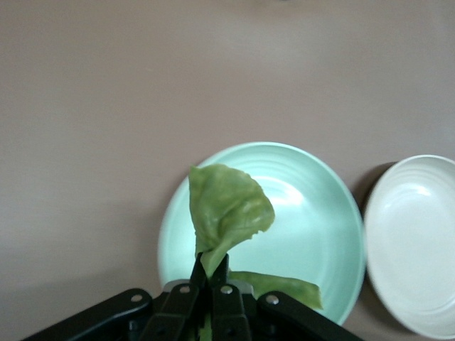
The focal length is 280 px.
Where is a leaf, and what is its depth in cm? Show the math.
Pixel: (227, 214)
Edge pixels: (193, 223), (275, 212)
Span in the image = √((275 - 193)² + (223 - 212)²) = 83 px
Physical span ≈ 4.5 cm
Depth = focal length × physical span / span in the image = 280 × 4.5 / 83 = 15.2 cm
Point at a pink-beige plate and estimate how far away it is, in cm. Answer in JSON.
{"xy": [419, 242], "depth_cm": 32.0}
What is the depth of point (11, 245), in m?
0.228
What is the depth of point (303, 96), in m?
0.315
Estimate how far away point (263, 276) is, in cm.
15.5
